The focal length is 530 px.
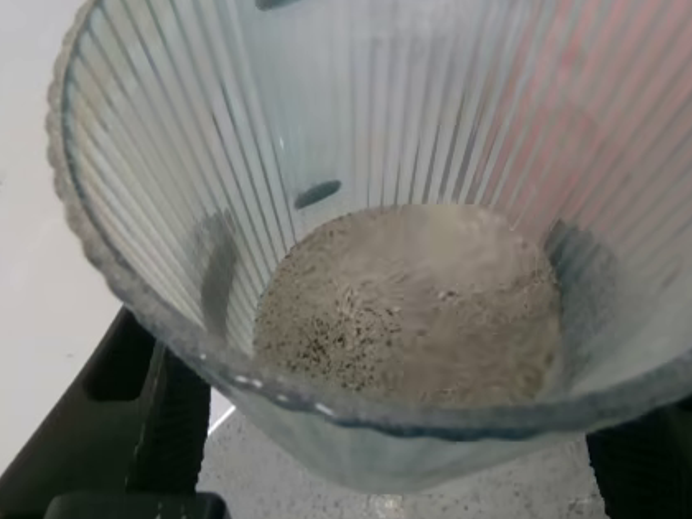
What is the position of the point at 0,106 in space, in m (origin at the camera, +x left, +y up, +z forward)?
(0.140, 0.062, 0.213)

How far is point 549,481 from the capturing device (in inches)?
9.73

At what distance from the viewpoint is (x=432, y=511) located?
0.29 m

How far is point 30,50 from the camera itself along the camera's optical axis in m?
0.20

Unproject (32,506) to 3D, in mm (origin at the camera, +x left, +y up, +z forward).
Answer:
(38, -30, 63)

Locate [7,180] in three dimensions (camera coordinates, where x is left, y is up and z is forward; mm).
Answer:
(154, 36, 239)

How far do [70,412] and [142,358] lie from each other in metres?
0.01

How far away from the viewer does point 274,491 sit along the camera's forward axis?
0.40 metres

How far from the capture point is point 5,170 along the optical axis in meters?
0.24

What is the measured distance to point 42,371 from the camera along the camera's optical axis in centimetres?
35.5

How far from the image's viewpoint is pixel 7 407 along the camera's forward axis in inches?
14.88

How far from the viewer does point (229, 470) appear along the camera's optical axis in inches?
17.99

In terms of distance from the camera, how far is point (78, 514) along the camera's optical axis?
0.06m
